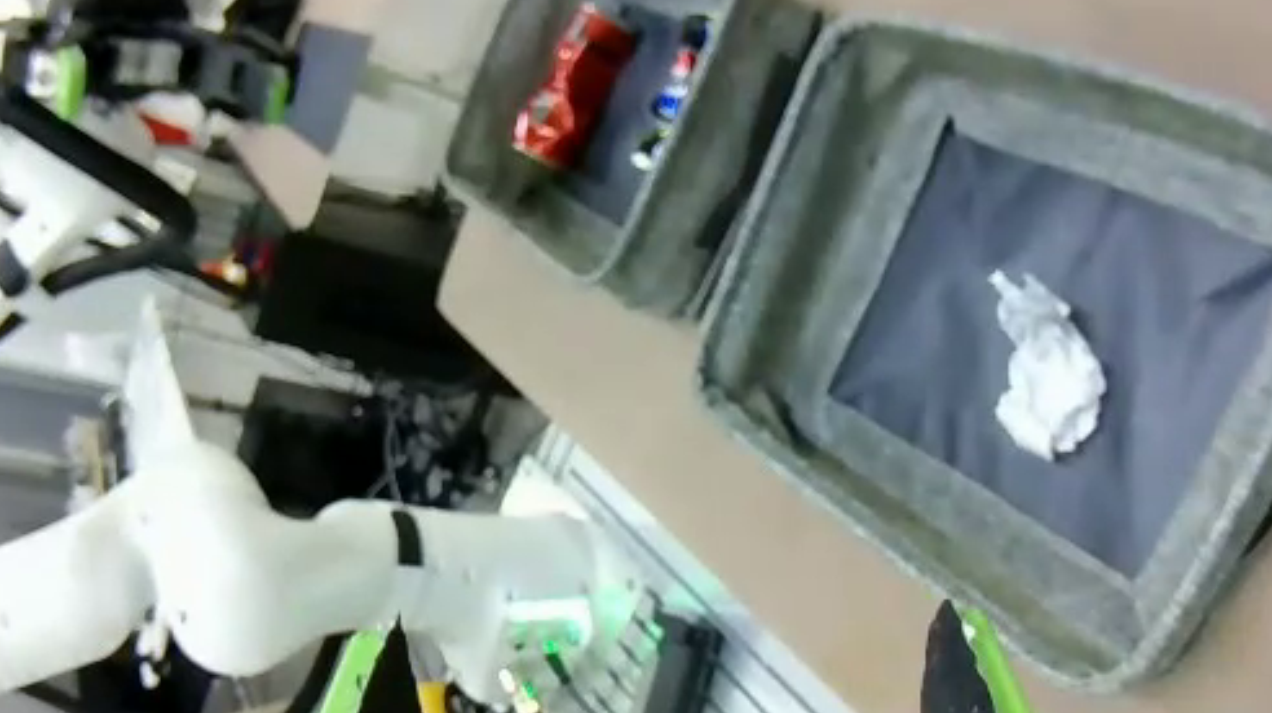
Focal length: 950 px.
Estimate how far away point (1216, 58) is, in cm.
35.2
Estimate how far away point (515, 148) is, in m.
0.79
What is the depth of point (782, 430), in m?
0.51
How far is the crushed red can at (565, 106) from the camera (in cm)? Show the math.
Physical size ≈ 12.9 cm
Edges: (537, 159), (614, 16)
Size in the image = √((614 − 537)² + (159 − 16)²) = 162 px
Distance = focal length × physical size ÷ size in the image = 950 × 12.9 ÷ 162 = 75.6 cm
